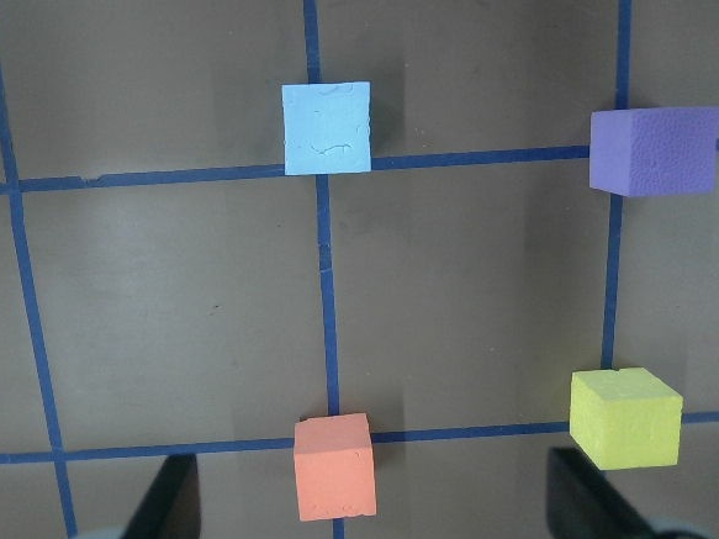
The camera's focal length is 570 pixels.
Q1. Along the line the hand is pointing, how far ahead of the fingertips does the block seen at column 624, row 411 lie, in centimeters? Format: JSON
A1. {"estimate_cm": 26.8}

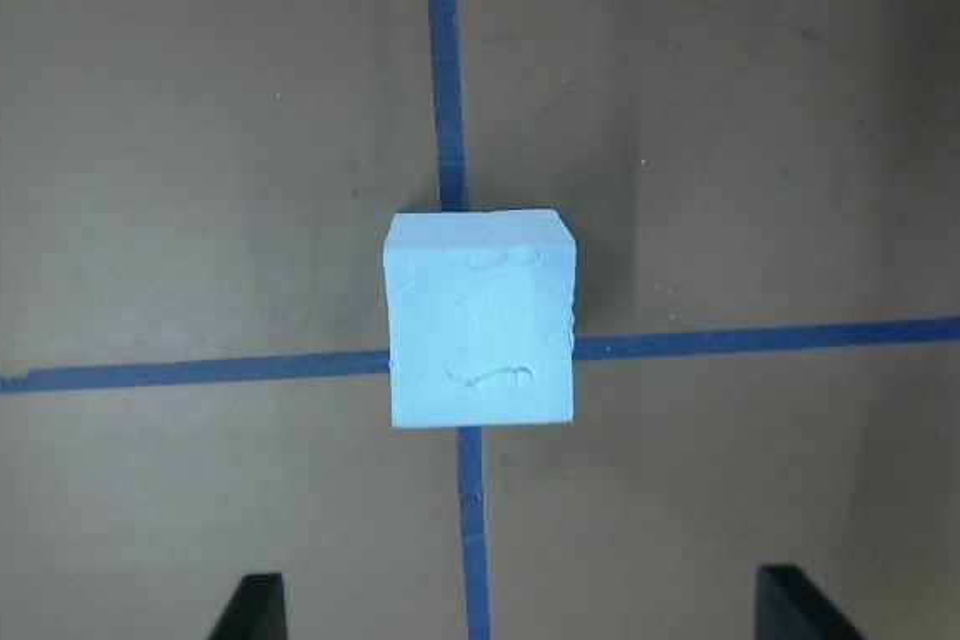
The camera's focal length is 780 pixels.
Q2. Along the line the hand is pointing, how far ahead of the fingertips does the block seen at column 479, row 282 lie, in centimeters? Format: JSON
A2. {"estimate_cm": 7.0}

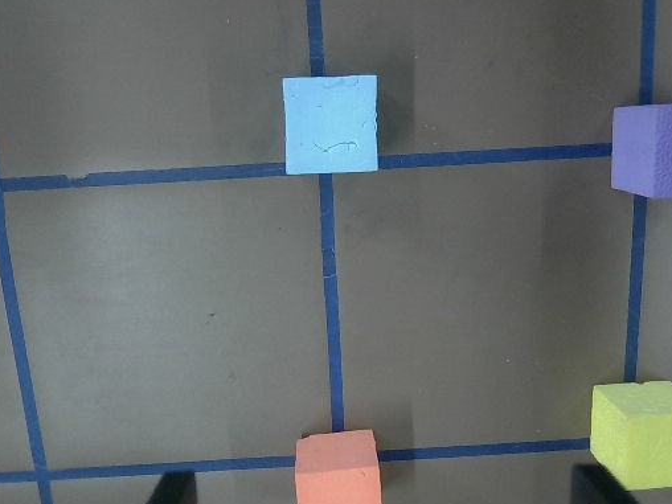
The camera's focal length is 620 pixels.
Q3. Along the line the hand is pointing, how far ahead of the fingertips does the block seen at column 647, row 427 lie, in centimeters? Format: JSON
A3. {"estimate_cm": 27.0}

